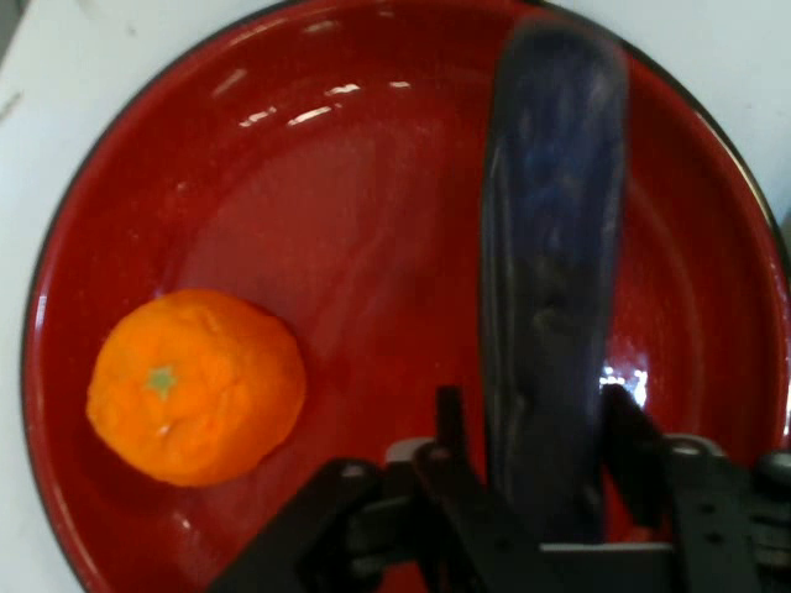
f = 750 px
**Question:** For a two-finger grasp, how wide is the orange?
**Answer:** ~2.7 inches

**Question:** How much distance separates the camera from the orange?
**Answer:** ~8.5 inches

